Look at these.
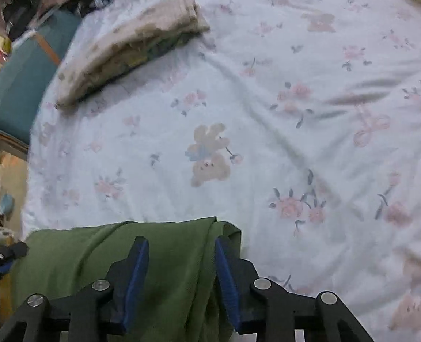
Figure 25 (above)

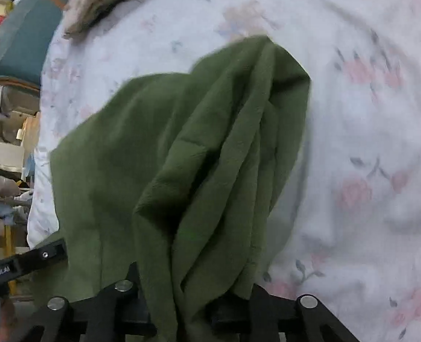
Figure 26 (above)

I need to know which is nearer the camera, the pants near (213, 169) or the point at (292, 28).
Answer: The pants near (213, 169).
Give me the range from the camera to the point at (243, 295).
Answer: 7.5 centimetres.
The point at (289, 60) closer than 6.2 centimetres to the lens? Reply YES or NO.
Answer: NO.
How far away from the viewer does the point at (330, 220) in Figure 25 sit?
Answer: 16.7 centimetres.
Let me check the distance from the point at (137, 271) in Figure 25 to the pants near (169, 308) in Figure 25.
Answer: 5.3 centimetres.
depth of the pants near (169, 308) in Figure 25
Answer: 11.8 centimetres.
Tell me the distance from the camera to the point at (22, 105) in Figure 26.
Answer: 67.8 centimetres.
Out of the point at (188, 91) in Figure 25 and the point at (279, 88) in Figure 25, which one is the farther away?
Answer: The point at (188, 91) in Figure 25.
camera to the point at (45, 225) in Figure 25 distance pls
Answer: 31.4 centimetres.
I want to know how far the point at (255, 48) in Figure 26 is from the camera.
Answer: 9.6 centimetres.
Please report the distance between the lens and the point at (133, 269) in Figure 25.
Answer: 8.4 centimetres.
